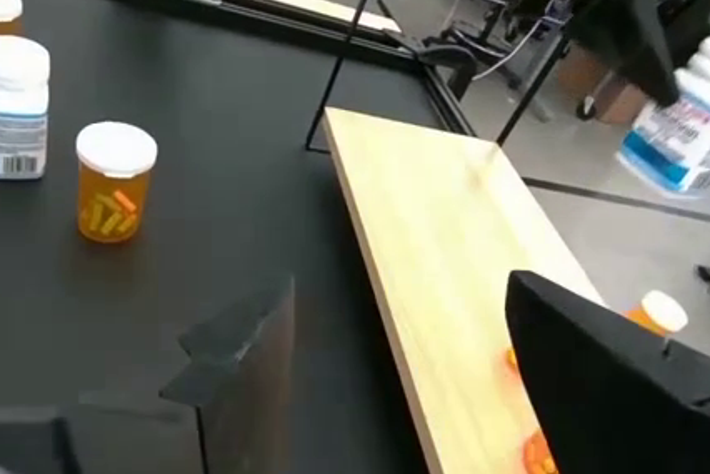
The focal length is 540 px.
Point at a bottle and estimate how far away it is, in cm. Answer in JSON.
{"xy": [9, 55], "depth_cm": 31.7}
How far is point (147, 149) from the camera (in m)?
0.327
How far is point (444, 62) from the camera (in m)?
0.746
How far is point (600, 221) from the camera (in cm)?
243.2
